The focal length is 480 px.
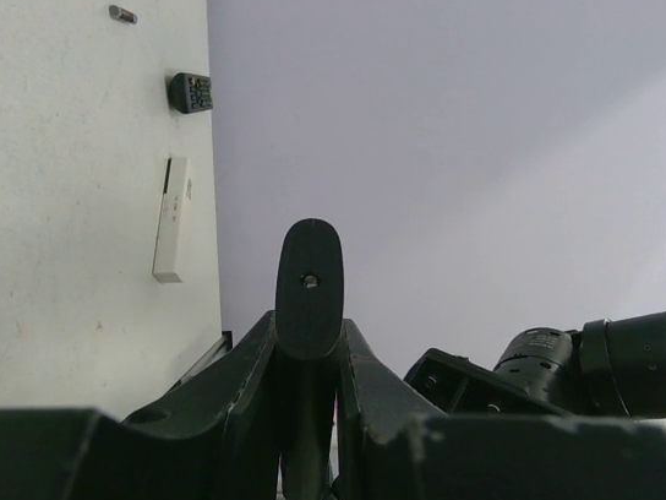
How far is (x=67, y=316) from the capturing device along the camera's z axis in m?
0.341

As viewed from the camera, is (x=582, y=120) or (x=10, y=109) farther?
(x=582, y=120)

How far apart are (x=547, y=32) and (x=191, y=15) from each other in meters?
0.577

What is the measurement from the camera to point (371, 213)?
2.745 feet

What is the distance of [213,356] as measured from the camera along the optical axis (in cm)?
74.3

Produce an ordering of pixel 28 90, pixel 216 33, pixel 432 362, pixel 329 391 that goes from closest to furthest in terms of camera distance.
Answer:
1. pixel 329 391
2. pixel 432 362
3. pixel 28 90
4. pixel 216 33

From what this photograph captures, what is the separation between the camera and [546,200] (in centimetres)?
84.1

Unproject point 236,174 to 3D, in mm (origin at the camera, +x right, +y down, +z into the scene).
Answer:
(-164, -128, 827)

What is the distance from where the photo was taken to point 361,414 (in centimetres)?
7.3

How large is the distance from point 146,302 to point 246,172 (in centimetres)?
39.0

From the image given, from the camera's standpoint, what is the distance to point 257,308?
2.769 ft

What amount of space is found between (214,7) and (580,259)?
76.2 cm

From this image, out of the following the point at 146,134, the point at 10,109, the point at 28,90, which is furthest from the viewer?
the point at 146,134

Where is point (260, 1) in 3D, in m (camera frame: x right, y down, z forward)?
(-0.122, -0.413, 0.813)

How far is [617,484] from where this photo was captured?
31 mm

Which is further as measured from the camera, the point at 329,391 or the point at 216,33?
the point at 216,33

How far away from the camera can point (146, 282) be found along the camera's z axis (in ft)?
1.604

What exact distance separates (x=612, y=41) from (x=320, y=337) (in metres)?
0.943

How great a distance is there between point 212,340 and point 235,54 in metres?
0.474

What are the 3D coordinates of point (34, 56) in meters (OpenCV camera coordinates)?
(-0.196, -0.127, 0.316)

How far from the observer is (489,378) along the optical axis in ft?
0.702

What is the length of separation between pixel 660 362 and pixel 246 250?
0.671 metres
